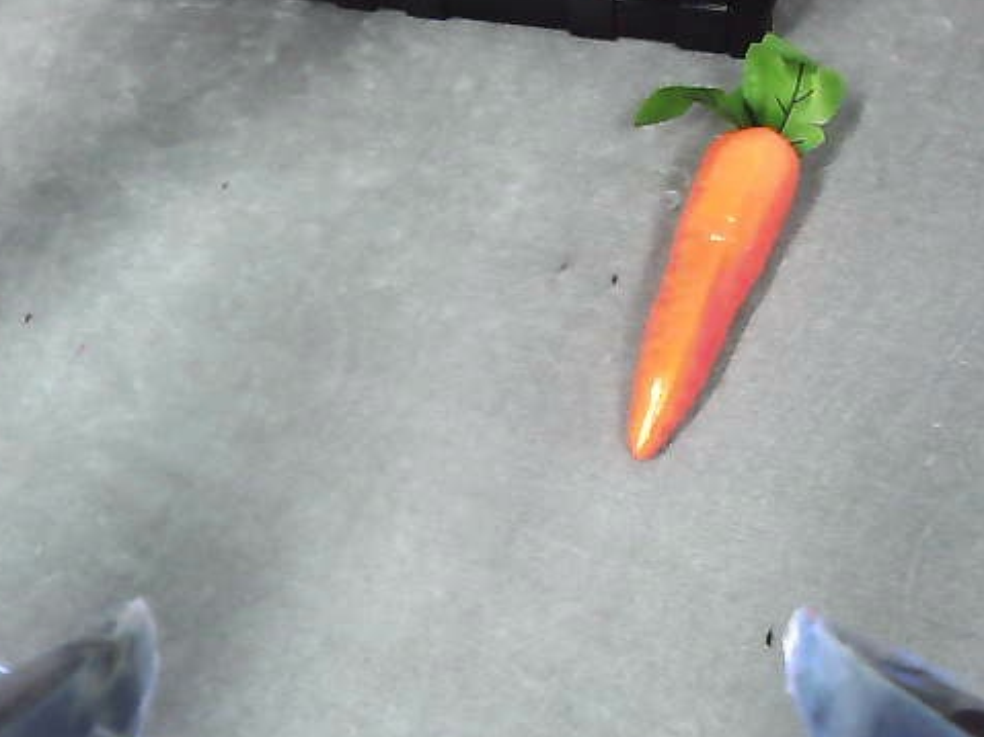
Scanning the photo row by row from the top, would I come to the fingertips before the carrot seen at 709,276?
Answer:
No.
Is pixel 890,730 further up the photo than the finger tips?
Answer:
No.
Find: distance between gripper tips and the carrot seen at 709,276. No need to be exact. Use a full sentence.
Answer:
Measured from the fingertips, the carrot seen at 709,276 is 10 inches away.
